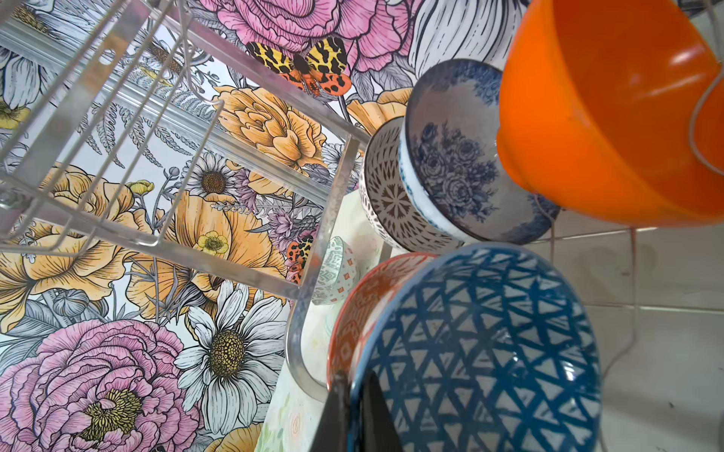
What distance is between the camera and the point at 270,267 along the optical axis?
0.687 metres

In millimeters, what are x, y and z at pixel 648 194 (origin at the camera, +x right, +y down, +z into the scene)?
(91, -13, 79)

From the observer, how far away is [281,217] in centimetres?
70.7

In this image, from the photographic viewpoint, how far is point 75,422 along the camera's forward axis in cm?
50.0

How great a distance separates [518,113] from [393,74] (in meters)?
0.268

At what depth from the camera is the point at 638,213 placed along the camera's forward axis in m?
0.087

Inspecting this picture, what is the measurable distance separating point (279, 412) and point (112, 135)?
668 millimetres

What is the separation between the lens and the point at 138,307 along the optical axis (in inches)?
21.80

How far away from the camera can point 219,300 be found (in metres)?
0.627

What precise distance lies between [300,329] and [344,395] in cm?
14.1

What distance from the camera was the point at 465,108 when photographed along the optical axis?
0.184m

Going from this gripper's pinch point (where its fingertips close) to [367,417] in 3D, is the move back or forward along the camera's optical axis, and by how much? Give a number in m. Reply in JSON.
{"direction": "back", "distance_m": 0.026}

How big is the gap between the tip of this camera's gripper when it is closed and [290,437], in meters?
0.483

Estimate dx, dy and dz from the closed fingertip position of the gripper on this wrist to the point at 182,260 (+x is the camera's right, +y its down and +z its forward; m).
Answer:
(-0.120, -0.037, 0.083)

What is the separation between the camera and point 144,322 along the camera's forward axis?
0.557 metres

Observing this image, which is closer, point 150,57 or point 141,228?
point 150,57

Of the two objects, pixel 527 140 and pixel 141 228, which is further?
pixel 141 228

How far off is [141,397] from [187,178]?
0.462 m

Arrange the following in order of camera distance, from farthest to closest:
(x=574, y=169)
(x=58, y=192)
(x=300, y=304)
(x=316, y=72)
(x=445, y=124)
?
1. (x=58, y=192)
2. (x=316, y=72)
3. (x=300, y=304)
4. (x=445, y=124)
5. (x=574, y=169)

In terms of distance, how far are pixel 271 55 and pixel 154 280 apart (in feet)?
1.684

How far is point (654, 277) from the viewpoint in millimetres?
147

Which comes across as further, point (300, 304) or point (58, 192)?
point (58, 192)

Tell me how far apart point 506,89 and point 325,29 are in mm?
272

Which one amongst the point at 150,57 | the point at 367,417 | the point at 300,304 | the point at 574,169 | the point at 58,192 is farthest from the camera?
the point at 58,192

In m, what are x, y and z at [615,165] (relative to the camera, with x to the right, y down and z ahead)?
(0.081, -0.022, 0.079)

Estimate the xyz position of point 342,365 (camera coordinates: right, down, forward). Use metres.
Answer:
(-0.007, 0.062, 0.134)

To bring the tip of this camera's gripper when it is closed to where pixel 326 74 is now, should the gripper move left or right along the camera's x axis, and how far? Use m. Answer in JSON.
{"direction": "left", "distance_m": 0.039}
